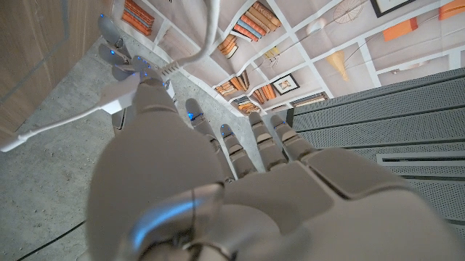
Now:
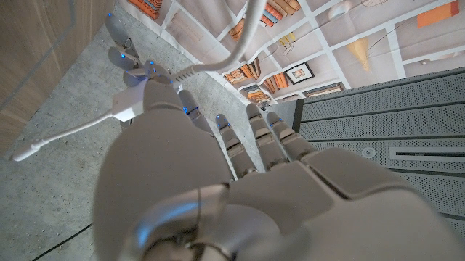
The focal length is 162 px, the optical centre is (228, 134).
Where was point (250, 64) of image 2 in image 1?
[239, 77]
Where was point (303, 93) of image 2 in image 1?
[290, 103]
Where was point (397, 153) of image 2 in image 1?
[383, 159]
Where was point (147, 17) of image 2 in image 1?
[140, 33]
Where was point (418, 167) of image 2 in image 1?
[405, 172]
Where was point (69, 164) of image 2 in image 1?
[54, 177]
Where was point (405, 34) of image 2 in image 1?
[375, 47]
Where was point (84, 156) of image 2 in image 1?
[71, 168]
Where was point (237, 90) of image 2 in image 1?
[228, 102]
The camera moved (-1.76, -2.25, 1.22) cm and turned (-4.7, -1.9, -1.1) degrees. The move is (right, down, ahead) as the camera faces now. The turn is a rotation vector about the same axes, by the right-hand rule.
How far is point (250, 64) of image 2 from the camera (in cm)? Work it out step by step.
Match in image 1: (239, 77)
Lens distortion: small, but non-square pixels can throw off triangulation
Depth by eye ≈ 76.6 cm
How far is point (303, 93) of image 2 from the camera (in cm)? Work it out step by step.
Match in image 1: (290, 103)
Lens distortion: small
Without the rotation = (290, 103) rotated by (4.7, 1.9, 1.1) degrees = (298, 90)
Shift in x = 298 - 303 = -5 px, too small to triangulate
Depth by eye ≈ 81.9 cm
